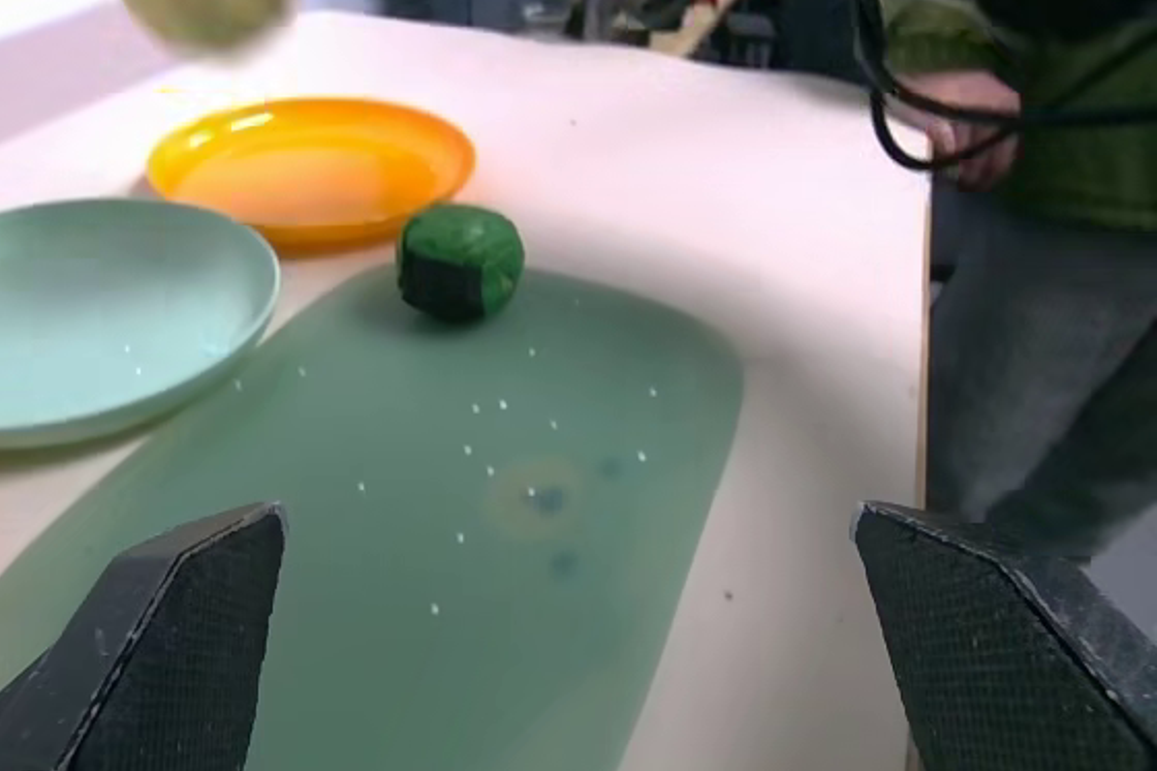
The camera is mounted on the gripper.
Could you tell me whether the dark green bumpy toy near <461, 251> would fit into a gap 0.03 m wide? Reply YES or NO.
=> NO
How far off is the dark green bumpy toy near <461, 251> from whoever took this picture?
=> 35.2 cm
